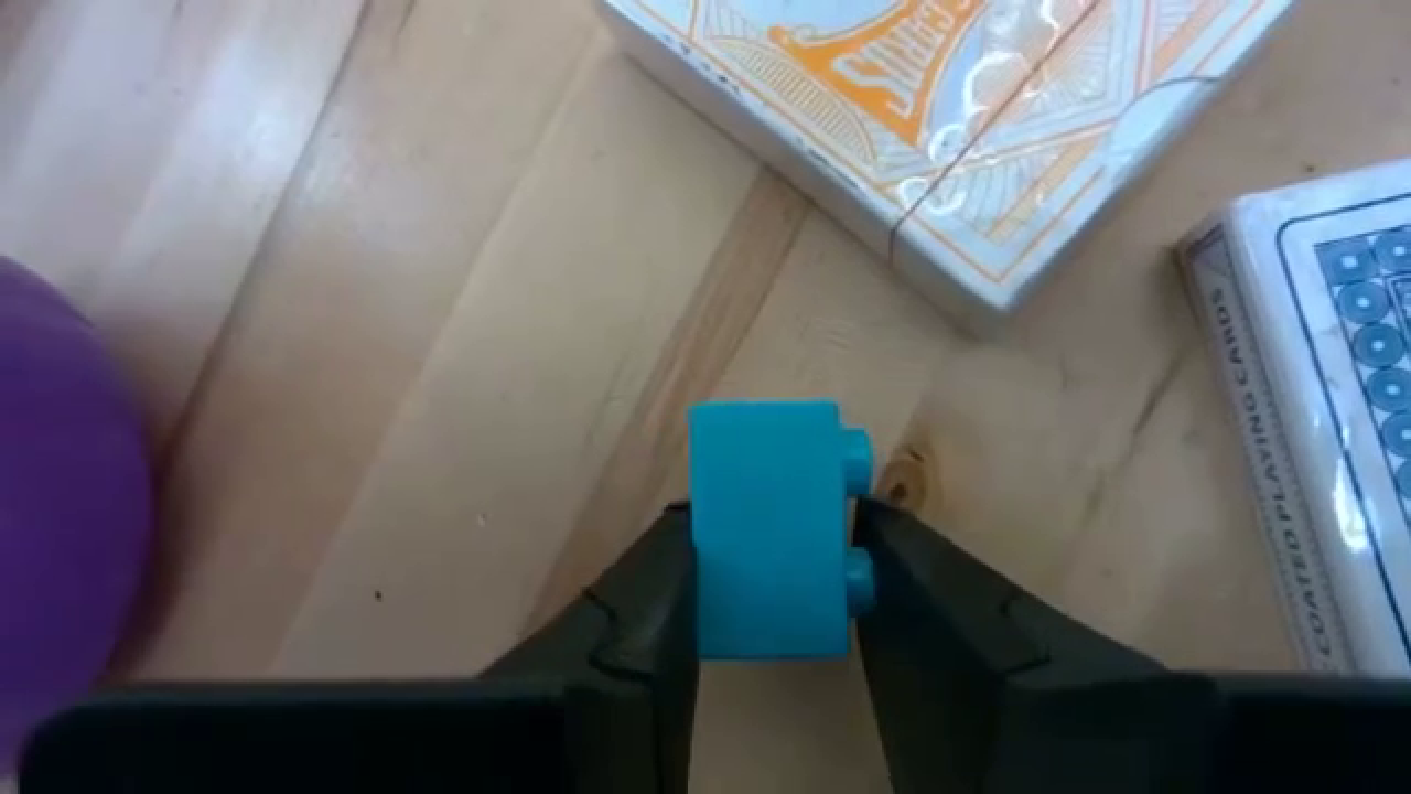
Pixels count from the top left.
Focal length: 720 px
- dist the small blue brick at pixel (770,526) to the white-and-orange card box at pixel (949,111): 65 millimeters
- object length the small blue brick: 31 millimeters
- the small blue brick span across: 19 millimeters
